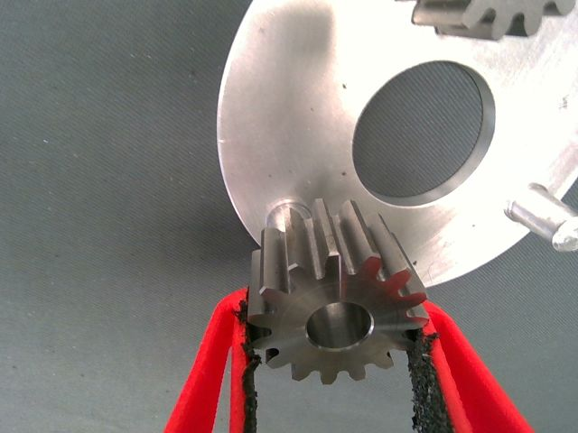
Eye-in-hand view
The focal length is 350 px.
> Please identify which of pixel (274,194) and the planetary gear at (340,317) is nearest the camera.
the planetary gear at (340,317)
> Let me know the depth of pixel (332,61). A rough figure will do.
10 centimetres
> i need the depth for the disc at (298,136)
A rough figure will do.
11 centimetres
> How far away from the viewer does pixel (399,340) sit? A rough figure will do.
8 centimetres
